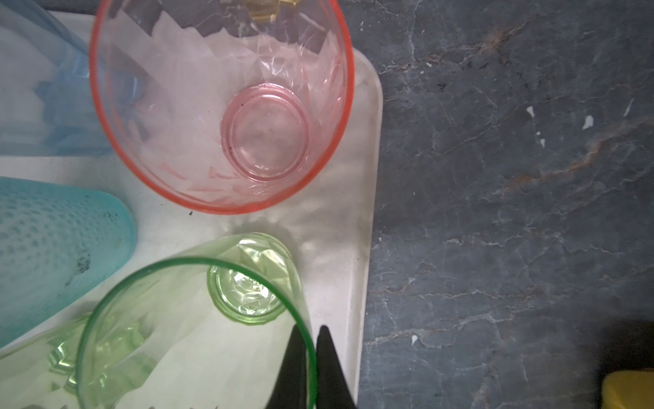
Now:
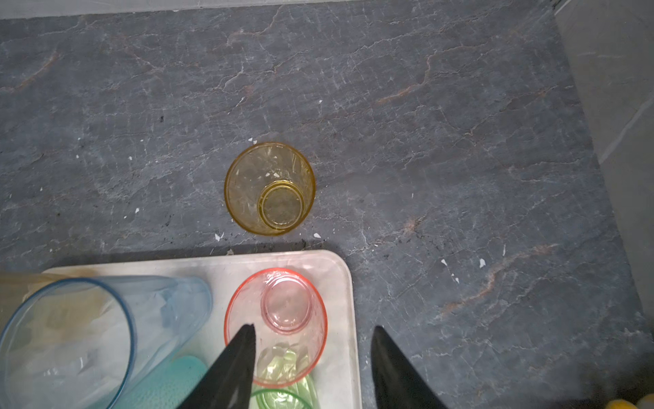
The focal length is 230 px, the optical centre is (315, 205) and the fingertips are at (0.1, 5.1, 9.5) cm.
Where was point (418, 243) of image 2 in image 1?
[498, 72]
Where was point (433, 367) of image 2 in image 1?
[474, 259]
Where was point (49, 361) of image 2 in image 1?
out of view
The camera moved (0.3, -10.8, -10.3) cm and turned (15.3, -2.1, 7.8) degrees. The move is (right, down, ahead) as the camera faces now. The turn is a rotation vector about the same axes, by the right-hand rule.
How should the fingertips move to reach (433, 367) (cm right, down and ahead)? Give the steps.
Same point in image 1: (474, 259)
Lens distortion: small
Corrected for the turn = (474, 259) rotated by (-15.3, 2.1, -7.8) degrees = (514, 306)
Parallax in x = 514 - 433 = 81 px
Pixels from centre = 514 - 315 = 199 px
Depth = (focal length · move right - pixels from centre · move ahead) / parallax = (230 · 0.3 - 199 · (-10.3)) / 81 = (69 - (-2049.7)) / 81 = 2118.7 / 81 = 26.2 cm
Right of the camera ≈ 13.6 cm
Down from the camera ≈ 17.4 cm
From the fingertips = (right, down, depth) - fingertips = (13.6, 17.4, 26.2) - (0.1, 5.1, 9.5) = (13.5, 12.3, 16.7) cm
Is that point where the fingertips would close? no
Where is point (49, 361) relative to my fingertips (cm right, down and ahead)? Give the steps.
Same point in image 1: out of view, so can't triangulate
Estimated depth ≈ 15.6 cm
Right of the camera ≈ -18.1 cm
Down from the camera ≈ 10.0 cm
From the fingertips = (right, down, depth) - fingertips = (-18.1, 10.0, 15.6) - (0.1, 5.1, 9.5) = (-18.2, 4.9, 6.1) cm
Is that point where the fingertips would close? no
